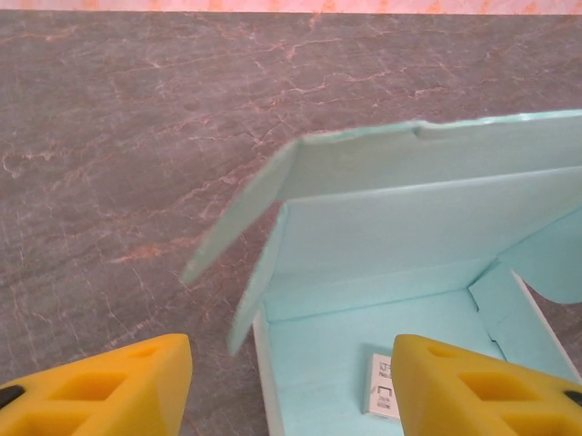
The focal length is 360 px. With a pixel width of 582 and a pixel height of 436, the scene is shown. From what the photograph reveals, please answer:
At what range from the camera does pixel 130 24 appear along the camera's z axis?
0.387 meters

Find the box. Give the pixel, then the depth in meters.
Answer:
[400,227], 0.145 meters

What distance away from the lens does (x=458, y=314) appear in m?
0.232

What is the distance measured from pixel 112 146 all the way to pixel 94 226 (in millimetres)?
77

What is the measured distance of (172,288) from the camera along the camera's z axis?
0.229m

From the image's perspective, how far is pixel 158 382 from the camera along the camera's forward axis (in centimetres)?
7.3

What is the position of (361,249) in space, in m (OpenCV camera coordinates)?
(0.033, 0.013, 0.157)

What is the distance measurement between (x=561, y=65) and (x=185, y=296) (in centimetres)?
47.7

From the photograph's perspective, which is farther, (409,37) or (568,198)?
(409,37)

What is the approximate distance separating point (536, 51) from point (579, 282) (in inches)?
15.04

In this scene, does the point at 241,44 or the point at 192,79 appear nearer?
the point at 192,79

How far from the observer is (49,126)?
297mm

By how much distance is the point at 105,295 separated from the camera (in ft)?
0.733

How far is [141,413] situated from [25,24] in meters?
0.462

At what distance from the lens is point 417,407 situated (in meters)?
0.077

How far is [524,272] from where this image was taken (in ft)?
0.624

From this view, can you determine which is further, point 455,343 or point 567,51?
point 567,51

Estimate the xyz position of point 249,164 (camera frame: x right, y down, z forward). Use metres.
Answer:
(-0.030, -0.044, 0.290)
